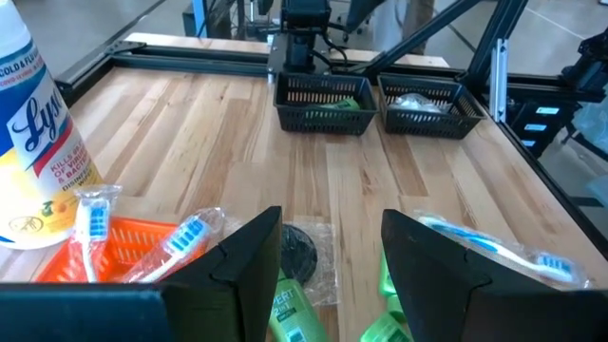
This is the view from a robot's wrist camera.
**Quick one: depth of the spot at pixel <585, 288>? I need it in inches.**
around 12 inches

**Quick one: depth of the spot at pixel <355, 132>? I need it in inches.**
around 19 inches

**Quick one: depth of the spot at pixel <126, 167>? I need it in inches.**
around 16 inches

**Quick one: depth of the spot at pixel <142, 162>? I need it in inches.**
around 16 inches

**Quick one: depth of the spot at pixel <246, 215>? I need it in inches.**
around 14 inches

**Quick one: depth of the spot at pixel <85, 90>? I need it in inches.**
around 21 inches

